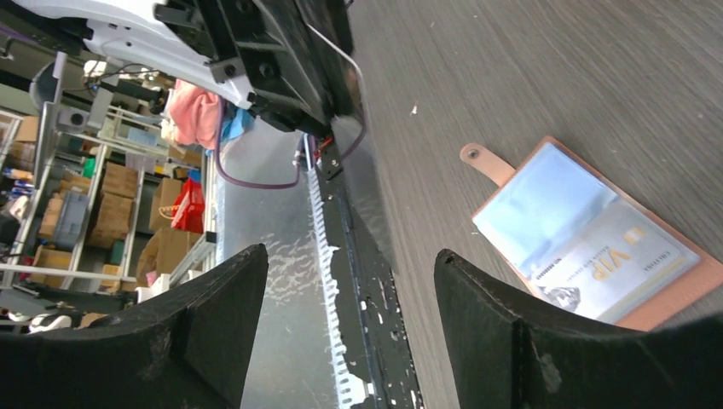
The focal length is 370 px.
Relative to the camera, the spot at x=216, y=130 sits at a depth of 40.4 inches.
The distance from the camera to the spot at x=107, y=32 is 16.1 inches.
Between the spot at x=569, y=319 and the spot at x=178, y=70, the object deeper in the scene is the spot at x=178, y=70.
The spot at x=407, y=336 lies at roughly 15.8 inches from the camera.
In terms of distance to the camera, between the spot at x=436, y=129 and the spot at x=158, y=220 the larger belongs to the spot at x=158, y=220.
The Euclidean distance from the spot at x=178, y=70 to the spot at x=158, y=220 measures 141.5 inches.
